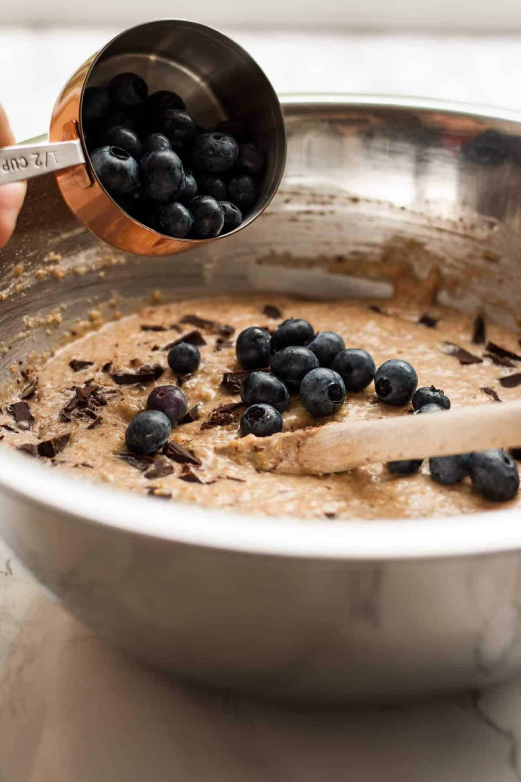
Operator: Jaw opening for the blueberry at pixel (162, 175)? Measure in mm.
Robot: Around 15 millimetres
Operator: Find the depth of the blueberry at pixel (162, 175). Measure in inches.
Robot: Around 14.6 inches
